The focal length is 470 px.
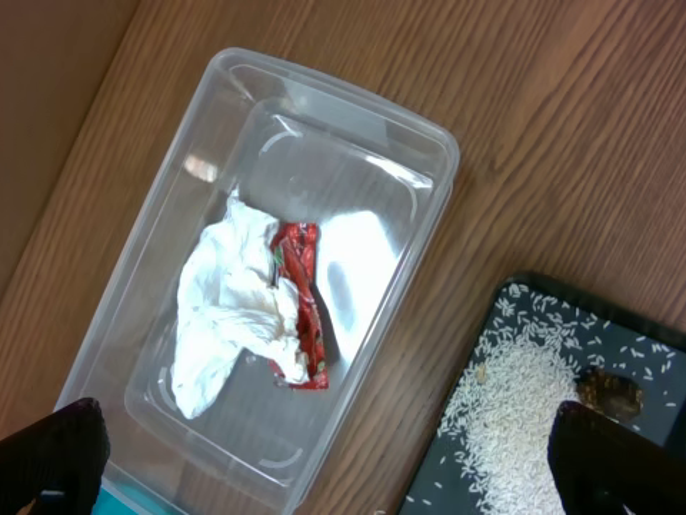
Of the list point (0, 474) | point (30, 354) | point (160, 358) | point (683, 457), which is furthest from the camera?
point (30, 354)

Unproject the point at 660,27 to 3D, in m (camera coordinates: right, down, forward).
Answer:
(0.245, -0.177, 0.363)

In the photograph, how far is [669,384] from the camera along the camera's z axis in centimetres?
34.8

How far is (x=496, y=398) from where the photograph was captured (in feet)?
1.213

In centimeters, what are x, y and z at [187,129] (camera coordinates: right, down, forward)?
(-10.9, -9.0, 32.1)

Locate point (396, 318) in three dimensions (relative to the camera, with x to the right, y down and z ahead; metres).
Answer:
(0.044, 0.051, 0.391)

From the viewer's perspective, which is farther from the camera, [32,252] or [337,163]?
[32,252]

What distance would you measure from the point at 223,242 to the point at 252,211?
3.9cm

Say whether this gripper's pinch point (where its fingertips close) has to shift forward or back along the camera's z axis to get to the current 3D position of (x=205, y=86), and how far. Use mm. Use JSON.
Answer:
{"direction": "forward", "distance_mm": 222}

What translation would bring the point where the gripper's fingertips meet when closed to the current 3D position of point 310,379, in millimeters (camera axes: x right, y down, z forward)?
(-21, 57, 254)

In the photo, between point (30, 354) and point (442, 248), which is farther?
point (30, 354)

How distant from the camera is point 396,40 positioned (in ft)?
1.308

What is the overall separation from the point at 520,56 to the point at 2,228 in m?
0.492

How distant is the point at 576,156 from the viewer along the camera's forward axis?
1.214 feet

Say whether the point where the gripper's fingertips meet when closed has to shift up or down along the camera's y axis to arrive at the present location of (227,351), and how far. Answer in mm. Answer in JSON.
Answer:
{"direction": "down", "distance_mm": 44}

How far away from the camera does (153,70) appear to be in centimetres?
44.0

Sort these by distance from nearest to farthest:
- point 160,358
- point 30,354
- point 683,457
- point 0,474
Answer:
1. point 0,474
2. point 683,457
3. point 160,358
4. point 30,354

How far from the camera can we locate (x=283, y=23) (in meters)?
0.417

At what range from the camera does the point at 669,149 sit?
358 millimetres

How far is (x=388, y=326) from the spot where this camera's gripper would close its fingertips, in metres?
0.298

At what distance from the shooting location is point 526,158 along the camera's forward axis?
37.7cm

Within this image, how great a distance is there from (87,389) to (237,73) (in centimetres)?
26.1

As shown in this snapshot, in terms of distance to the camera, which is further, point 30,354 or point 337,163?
point 30,354

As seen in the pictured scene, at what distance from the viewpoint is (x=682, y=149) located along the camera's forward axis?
357 millimetres

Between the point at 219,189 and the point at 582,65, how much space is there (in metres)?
0.317

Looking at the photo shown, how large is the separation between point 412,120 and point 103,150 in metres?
0.321

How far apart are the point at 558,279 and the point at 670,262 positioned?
0.264 feet
